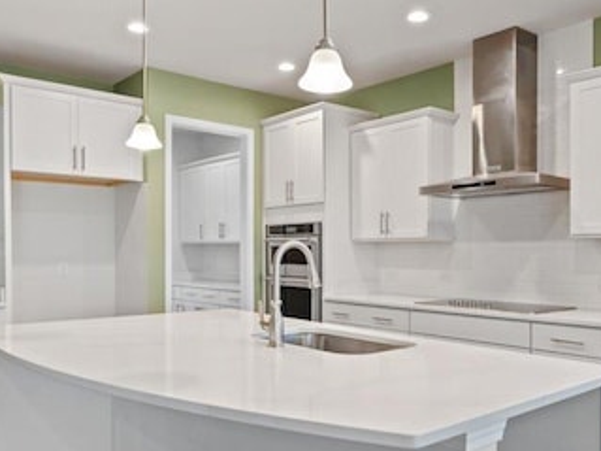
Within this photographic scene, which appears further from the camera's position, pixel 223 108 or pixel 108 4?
pixel 223 108

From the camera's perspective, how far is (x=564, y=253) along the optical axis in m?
3.87

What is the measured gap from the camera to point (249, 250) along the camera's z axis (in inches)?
211

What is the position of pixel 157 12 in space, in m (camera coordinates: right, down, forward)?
(-0.86, -1.28, 3.83)

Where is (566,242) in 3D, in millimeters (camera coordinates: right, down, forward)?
(1708, 114, 3862)

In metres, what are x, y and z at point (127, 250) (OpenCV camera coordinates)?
(-1.43, 0.21, 5.11)

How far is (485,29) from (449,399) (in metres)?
3.26

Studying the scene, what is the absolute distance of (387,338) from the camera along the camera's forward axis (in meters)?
2.28

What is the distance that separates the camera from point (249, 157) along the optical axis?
5.45m

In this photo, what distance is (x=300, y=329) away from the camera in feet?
8.43

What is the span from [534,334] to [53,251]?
145 inches

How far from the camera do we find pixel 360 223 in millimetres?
4921

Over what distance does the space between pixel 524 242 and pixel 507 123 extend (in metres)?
0.81

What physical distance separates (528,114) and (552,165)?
0.37m

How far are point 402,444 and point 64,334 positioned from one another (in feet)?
5.83

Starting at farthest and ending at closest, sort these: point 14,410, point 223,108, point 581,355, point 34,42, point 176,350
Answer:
point 223,108 > point 34,42 > point 581,355 > point 14,410 > point 176,350

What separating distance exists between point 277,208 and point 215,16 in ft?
6.06

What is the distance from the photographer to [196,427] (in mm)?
2200

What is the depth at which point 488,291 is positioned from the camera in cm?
429

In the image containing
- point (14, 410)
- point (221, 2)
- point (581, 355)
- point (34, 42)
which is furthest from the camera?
point (34, 42)

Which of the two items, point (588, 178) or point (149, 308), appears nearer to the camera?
point (588, 178)

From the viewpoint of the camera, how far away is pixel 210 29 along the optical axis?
4.10m
